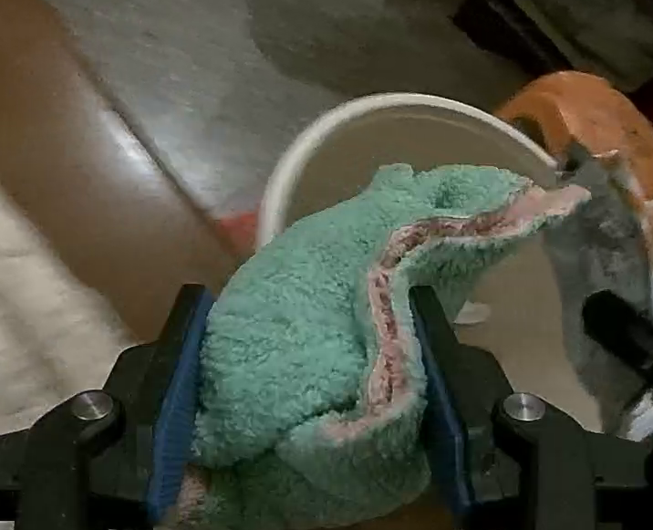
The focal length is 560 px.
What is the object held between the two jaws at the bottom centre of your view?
A fluffy teal and pink cloth
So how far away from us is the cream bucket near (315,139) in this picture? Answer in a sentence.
From the look of it, the cream bucket near (315,139) is 30.9cm from the camera.
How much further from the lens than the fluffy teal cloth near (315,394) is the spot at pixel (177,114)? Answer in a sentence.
The extra depth of the spot at pixel (177,114) over the fluffy teal cloth near (315,394) is 64.0cm.
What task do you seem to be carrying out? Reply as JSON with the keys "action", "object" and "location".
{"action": "holding", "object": "fluffy cloth", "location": "over a round container"}
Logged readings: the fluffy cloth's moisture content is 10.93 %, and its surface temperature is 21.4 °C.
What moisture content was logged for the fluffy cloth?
The logged moisture content of the fluffy cloth is 10.93 %.
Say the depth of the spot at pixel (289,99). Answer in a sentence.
The z-distance from the camera to the spot at pixel (289,99) is 80.8cm.
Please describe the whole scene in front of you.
My two dark jaws with blue inner pads are gripping a fluffy teal cloth with a pink edge. Behind and below it is a round, pale-rimmed container, with an orange object and some grey material to its right. Brown and grey surfaces fill the upper left, and a pale, soft-looking surface is at the left edge.
